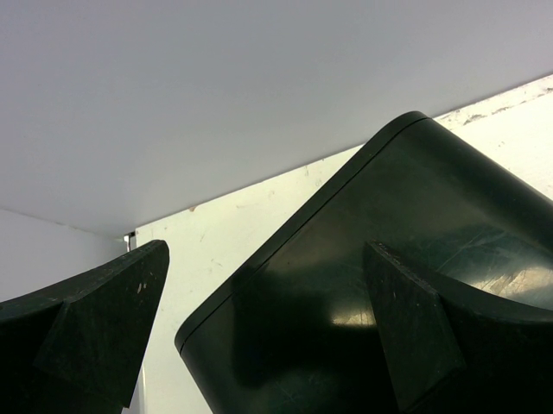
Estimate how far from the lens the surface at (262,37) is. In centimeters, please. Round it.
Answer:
roughly 21 cm
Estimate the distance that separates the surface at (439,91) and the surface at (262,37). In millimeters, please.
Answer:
roughly 179 mm
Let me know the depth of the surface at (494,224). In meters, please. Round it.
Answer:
roughly 0.14 m
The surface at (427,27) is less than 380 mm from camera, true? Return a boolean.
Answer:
true
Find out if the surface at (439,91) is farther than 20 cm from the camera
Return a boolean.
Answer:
true
